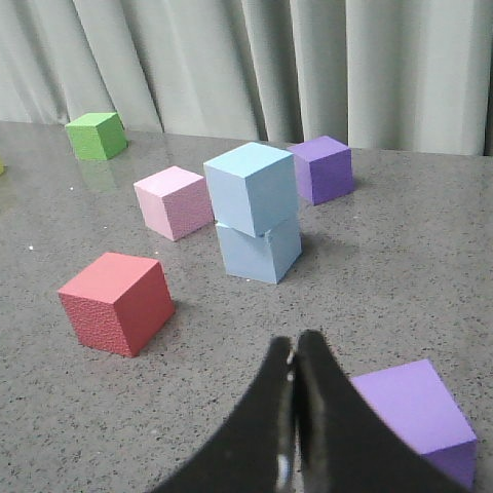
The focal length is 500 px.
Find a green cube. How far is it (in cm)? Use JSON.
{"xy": [96, 134], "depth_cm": 81.3}
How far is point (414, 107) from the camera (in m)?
0.73
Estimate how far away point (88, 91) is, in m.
0.95
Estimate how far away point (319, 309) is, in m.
0.46
